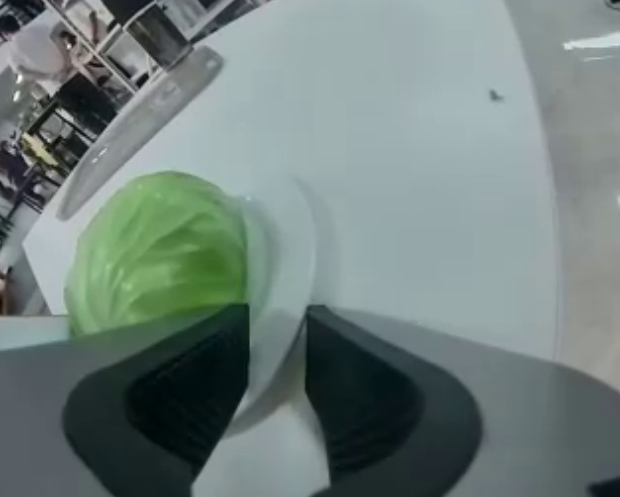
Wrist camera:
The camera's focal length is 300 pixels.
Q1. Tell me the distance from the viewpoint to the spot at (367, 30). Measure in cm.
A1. Around 21.1 centimetres

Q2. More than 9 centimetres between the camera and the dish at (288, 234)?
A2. Yes

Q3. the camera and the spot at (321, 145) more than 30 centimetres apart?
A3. No

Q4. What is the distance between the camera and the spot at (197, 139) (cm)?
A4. Around 26.8 centimetres

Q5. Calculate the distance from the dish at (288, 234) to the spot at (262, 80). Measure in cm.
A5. Around 20.0 centimetres

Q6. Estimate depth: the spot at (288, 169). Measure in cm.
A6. Around 17.6 centimetres

